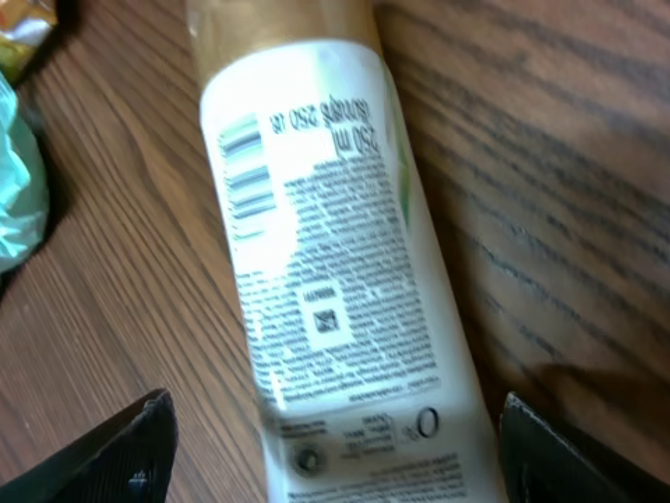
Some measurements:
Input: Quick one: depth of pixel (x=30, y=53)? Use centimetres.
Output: approx. 20.2cm
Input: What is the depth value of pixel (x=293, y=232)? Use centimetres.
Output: approx. 9.6cm
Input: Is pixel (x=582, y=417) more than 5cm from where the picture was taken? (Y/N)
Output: Y
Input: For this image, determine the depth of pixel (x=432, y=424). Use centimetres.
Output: approx. 9.1cm
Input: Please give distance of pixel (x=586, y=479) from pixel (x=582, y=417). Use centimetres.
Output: approx. 5.0cm
